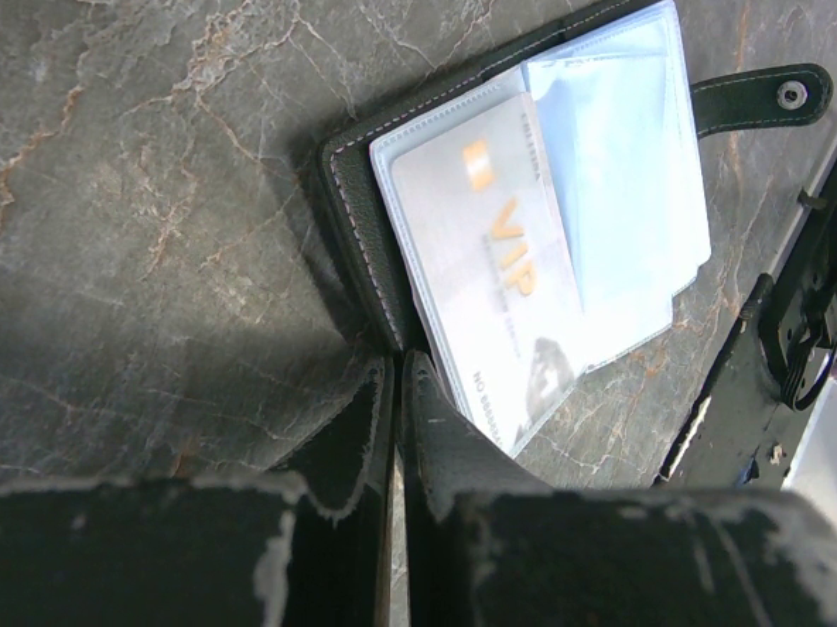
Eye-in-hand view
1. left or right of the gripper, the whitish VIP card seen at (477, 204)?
right
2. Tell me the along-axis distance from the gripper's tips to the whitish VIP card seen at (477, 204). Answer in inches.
about 1.4 inches
